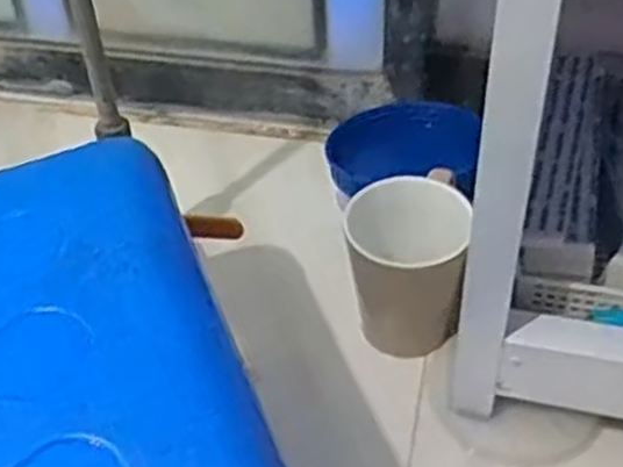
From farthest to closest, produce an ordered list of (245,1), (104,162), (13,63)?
(13,63)
(245,1)
(104,162)

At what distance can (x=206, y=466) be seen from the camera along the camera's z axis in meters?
0.352

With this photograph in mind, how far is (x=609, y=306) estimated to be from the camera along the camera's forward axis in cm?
52.4

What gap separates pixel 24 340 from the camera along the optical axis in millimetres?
388

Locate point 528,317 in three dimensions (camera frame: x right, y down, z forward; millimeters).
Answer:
(124, 48, 520)

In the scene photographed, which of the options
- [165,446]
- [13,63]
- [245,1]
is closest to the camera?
[165,446]

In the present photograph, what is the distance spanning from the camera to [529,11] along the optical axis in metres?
0.368

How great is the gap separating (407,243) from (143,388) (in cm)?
26.5

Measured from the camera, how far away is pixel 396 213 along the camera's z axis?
0.586 m

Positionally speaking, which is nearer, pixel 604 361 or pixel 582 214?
pixel 604 361

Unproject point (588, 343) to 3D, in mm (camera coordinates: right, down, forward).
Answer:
(154, 61, 505)

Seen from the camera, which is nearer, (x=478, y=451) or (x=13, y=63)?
(x=478, y=451)

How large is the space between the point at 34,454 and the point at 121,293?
0.081m

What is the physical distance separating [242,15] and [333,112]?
11.0cm

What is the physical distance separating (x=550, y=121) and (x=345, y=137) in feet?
0.511

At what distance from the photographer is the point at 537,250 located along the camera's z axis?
1.732ft

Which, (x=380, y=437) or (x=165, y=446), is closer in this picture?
(x=165, y=446)

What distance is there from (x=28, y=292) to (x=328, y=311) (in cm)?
27.4

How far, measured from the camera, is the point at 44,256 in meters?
0.420

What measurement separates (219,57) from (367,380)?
31.2 centimetres

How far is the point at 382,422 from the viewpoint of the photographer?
0.571m

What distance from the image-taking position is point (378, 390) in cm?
58.8

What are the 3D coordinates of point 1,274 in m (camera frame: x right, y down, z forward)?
(-0.145, 0.019, 0.415)
